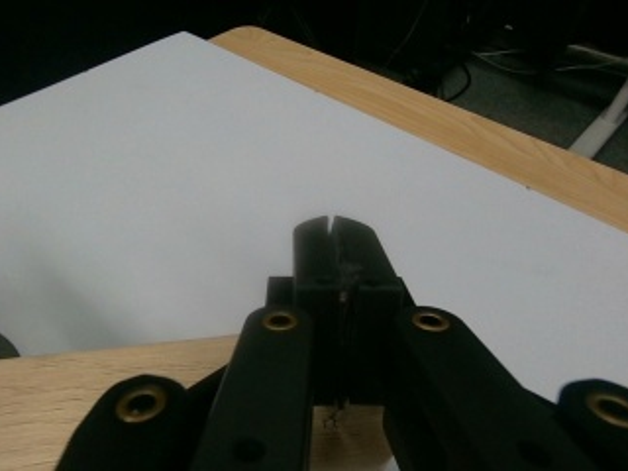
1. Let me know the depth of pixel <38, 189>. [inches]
Roughly 11.8 in from the viewpoint.
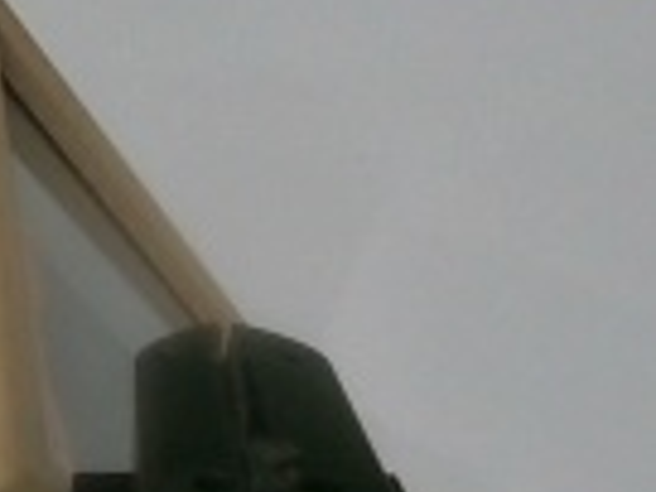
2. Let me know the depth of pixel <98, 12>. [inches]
Roughly 15.2 in from the viewpoint.
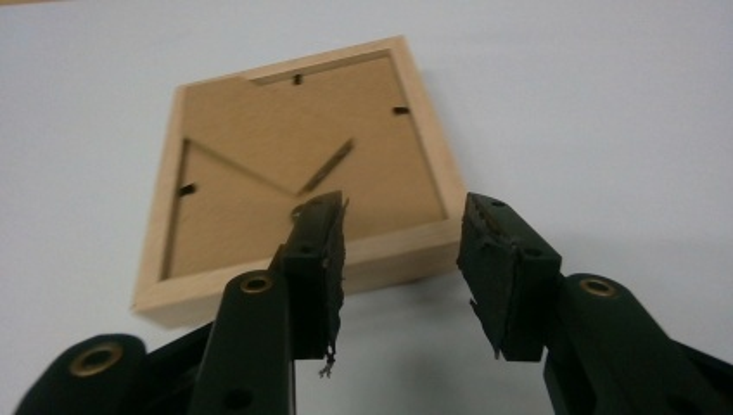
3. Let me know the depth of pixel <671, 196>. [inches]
Roughly 6.0 in from the viewpoint.
